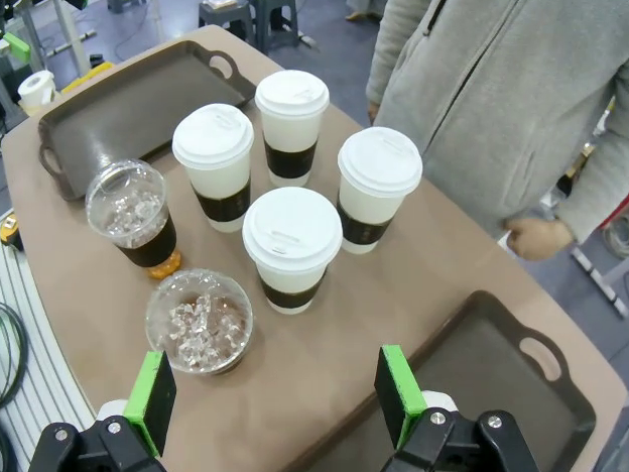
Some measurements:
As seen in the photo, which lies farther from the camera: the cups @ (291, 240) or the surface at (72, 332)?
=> The surface at (72, 332) is further.
